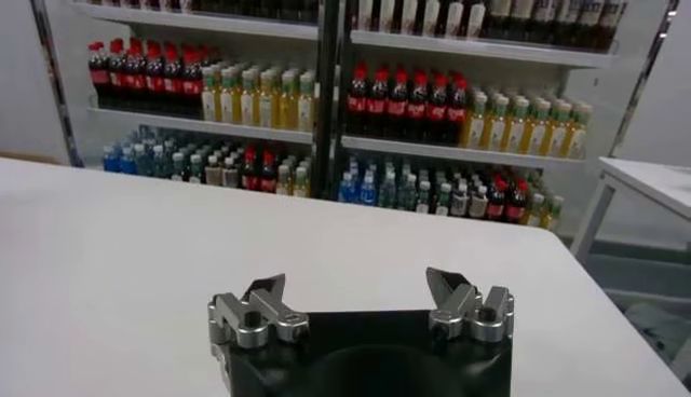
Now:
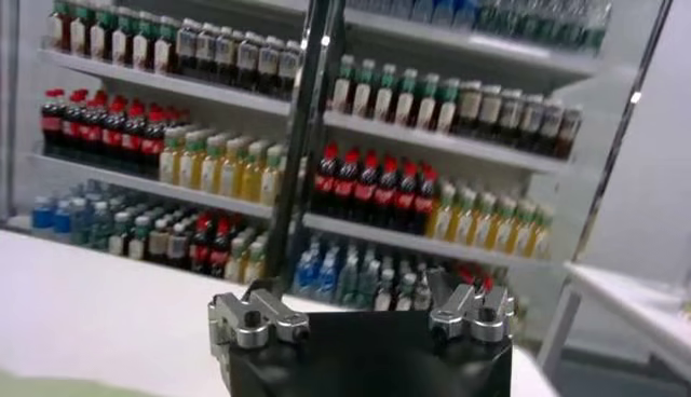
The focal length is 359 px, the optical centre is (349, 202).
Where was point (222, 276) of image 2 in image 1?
hidden
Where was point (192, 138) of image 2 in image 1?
[228, 74]
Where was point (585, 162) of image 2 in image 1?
[627, 51]
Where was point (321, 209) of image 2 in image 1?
[356, 130]
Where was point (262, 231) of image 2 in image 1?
[304, 156]
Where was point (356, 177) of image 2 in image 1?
[388, 94]
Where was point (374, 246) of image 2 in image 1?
[409, 161]
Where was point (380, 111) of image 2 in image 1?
[407, 23]
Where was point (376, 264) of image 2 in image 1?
[413, 177]
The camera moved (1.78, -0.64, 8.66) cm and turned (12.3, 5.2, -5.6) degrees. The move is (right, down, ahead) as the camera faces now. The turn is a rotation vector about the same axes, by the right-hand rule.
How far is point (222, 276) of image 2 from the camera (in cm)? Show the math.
In image 1: hidden, so can't triangulate
Estimated depth ≈ 131.4 cm
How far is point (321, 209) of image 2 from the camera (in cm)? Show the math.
In image 1: (356, 130)
Lens distortion: small
With the camera's turn undone = (356, 130) rotated by (-12.3, -5.2, 5.6) degrees = (327, 207)
Shift in x = 327 - 321 = 6 px, too small to triangulate
Estimated depth ≈ 126.8 cm
